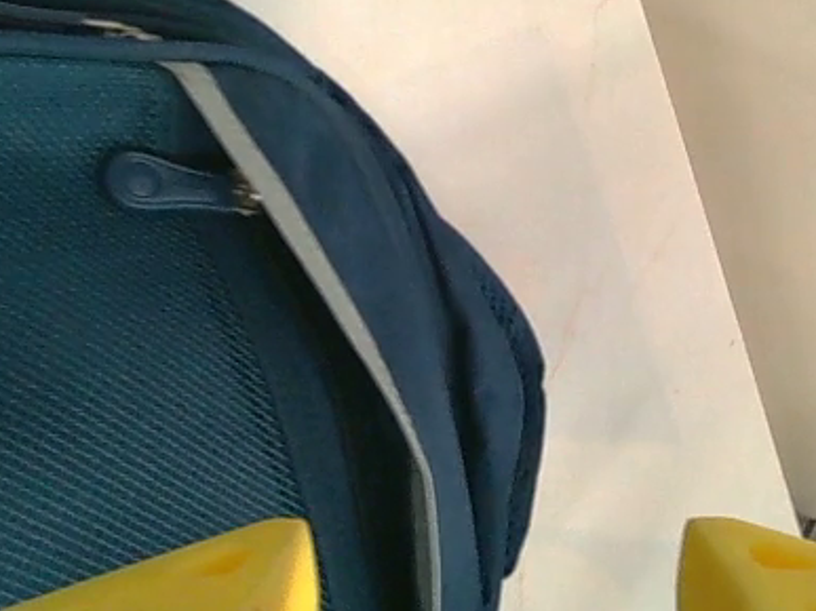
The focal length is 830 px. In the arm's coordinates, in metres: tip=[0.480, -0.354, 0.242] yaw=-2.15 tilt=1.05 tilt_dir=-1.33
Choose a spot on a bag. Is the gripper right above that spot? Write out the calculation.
Bag: at (41, 380)
Spot straight below the gripper: (42, 512)
Offset right in the image ≈ -0.003 m
Offset up in the image ≈ 0.028 m
Image right, in the arm's axes = (cos(yaw), sin(yaw)) = (cos(-2.15), sin(-2.15)) = (-0.547, -0.837)
Image up, in the arm's axes = (-sin(yaw), cos(yaw)) = (0.837, -0.547)
Move = offset right * image right + offset up * image up = -0.003 * (-0.547, -0.837) + 0.028 * (0.837, -0.547) = (0.025, -0.013) m
Target = tip + move = (0.480, -0.354) + (0.025, -0.013) = (0.505, -0.367) m
Distance to move = sqrt(0.025^2 + (-0.013)^2) = 0.028 m
Lined up (within 0.02 m)? 0.028 >= 0.02, so no
